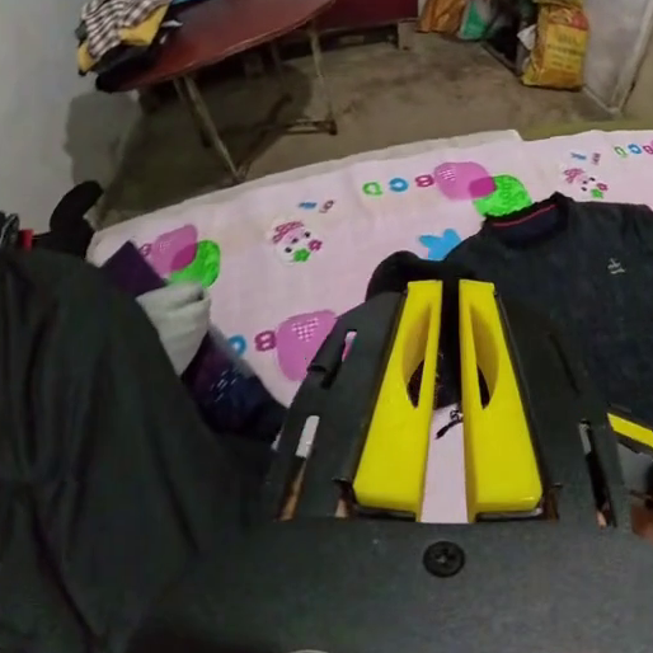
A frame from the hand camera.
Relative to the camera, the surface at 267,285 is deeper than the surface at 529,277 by 16.7cm.
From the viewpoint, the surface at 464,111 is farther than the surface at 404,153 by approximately 123.5cm.
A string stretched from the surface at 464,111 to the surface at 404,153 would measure 177.9cm.
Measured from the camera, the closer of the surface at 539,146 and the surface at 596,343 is the surface at 596,343.
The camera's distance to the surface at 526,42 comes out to 194.2cm.
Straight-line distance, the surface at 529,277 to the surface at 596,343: 20.0cm.
